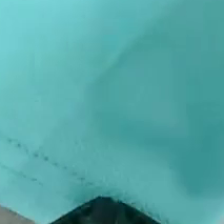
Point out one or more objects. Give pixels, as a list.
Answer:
- teal shirt (116, 41)

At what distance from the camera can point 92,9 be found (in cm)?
16.7

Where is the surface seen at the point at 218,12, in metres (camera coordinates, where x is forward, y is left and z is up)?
(0.171, -0.038, 0.036)

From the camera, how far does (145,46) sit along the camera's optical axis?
17.1 centimetres

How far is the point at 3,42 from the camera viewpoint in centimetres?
16.4

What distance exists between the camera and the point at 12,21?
0.164 meters

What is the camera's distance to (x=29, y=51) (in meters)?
0.166

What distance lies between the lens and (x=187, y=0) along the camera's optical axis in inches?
6.67

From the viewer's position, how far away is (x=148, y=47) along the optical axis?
0.171m

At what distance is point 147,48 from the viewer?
0.171 meters
